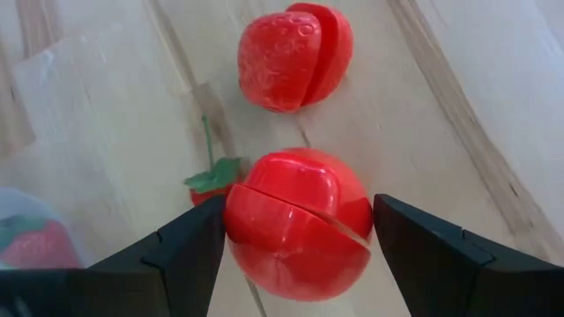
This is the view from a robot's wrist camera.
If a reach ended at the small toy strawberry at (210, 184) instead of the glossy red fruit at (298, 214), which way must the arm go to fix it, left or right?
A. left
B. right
B.
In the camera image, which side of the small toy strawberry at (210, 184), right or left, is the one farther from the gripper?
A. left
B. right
A.
